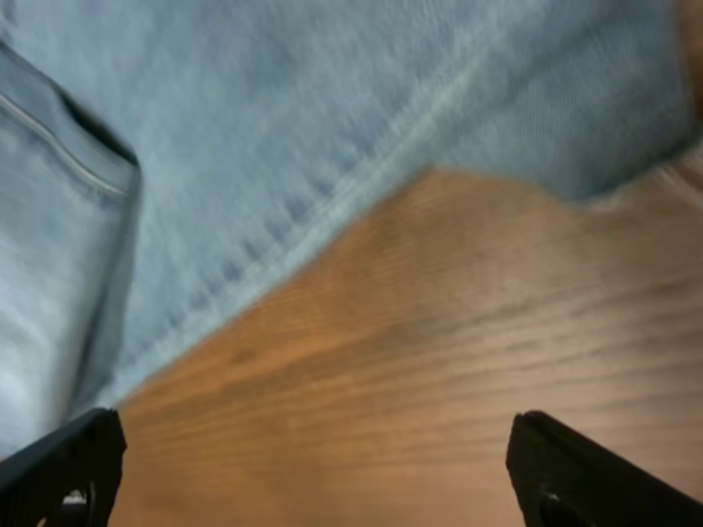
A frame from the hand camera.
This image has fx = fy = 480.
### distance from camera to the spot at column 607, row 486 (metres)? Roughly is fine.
0.07 m

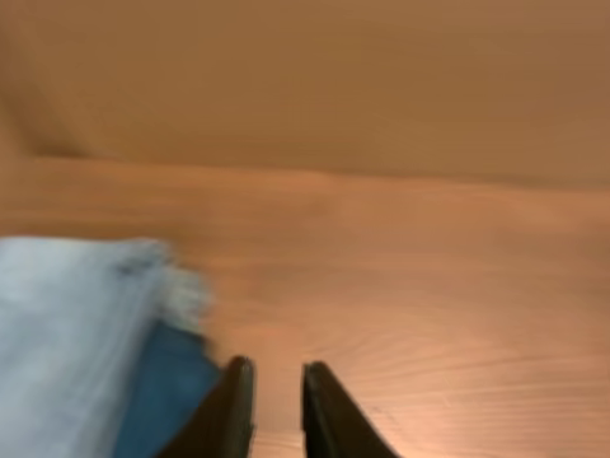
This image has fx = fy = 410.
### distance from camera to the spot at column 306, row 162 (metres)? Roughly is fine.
0.63 m

